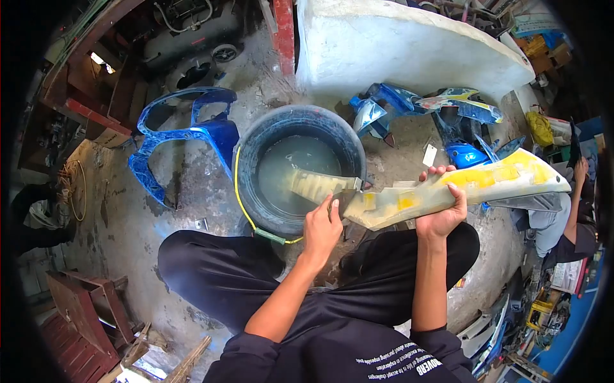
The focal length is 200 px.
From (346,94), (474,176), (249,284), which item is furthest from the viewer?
(346,94)

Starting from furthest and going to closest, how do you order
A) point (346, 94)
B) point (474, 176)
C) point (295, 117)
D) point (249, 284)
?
point (346, 94) > point (295, 117) > point (249, 284) > point (474, 176)

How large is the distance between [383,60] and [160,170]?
99.9 cm

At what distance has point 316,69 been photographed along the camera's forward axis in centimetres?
46.5

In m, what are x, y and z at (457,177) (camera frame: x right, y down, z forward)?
(0.236, -0.032, 0.250)

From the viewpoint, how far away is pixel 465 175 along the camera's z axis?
0.242 meters

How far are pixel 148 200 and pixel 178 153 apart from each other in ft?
0.917

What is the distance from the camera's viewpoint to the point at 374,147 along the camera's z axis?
0.721 meters

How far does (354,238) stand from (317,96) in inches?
21.06

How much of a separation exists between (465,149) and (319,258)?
76.2 centimetres

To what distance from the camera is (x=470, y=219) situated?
0.725 m

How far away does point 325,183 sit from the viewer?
1.641 feet

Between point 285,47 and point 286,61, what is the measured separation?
7.8 cm

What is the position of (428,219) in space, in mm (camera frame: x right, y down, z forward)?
(195, 36, 283)

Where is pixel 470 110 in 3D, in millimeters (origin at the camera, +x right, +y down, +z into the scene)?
(692, -377, 573)

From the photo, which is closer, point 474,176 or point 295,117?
point 474,176

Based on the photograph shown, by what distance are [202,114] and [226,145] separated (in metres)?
0.380

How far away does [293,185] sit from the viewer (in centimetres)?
59.9

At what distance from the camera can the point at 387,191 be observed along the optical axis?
34.7cm

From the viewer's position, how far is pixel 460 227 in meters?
0.312

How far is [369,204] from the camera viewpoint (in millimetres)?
381

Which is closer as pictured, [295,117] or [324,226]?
[324,226]
